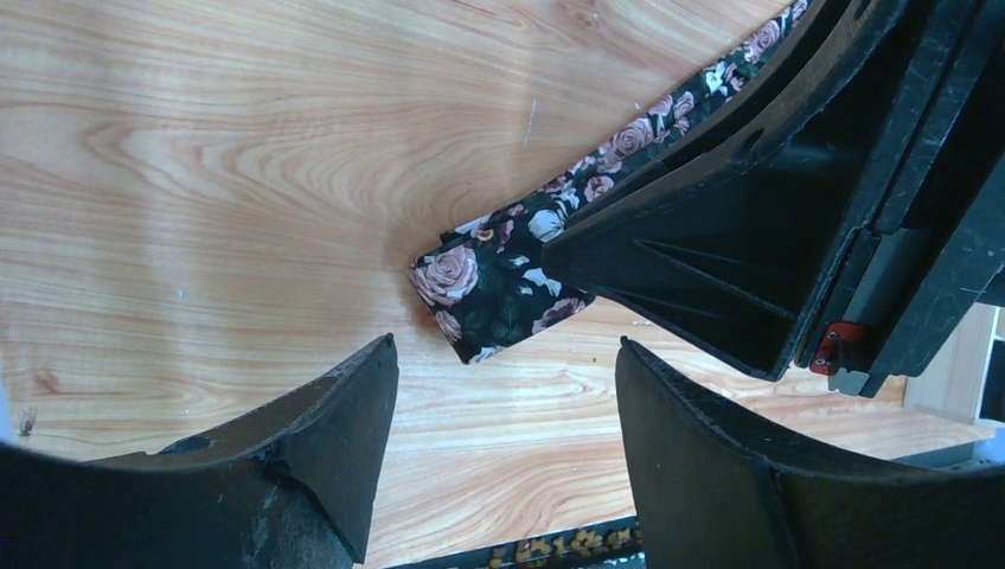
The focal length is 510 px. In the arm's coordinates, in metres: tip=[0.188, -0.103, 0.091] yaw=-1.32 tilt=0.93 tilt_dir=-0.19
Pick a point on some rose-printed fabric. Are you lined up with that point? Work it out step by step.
Rose-printed fabric: pixel (493, 299)
Spot straight below the gripper: (407, 314)
Gap right in the image ~ 0.018 m
Gap up in the image ~ 0.010 m
Image right, in the arm's axes = (cos(yaw), sin(yaw)) = (cos(-1.32), sin(-1.32)) = (0.248, -0.969)
Image up, in the arm's axes = (-sin(yaw), cos(yaw)) = (0.969, 0.248)
Move = gap right * image right + gap up * image up = 0.018 * (0.248, -0.969) + 0.010 * (0.969, 0.248) = (0.014, -0.015) m
Target = tip + move = (0.188, -0.103) + (0.014, -0.015) = (0.202, -0.118) m
Length of the move = sqrt(0.014**2 + (-0.015)**2) = 0.021 m
Lined up (within 0.02 m)? 0.021 >= 0.02, so no
